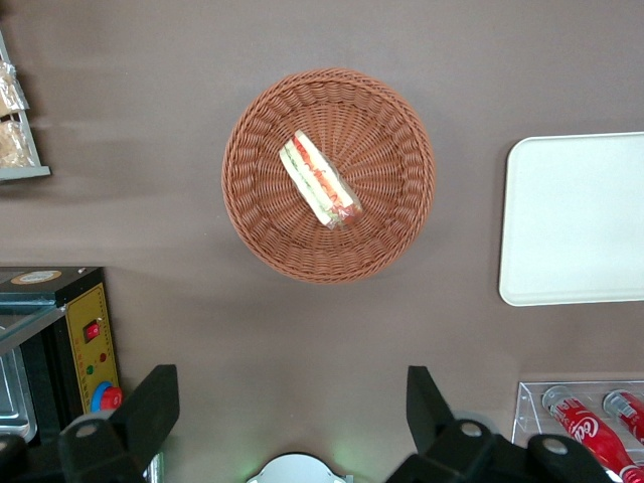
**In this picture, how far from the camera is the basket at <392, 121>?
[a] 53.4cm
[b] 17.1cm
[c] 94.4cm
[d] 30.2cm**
[a]

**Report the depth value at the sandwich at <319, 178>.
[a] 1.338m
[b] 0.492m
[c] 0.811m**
[b]

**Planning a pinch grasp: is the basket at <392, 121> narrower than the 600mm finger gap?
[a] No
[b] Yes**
[b]

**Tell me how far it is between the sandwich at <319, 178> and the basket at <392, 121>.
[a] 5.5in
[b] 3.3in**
[a]

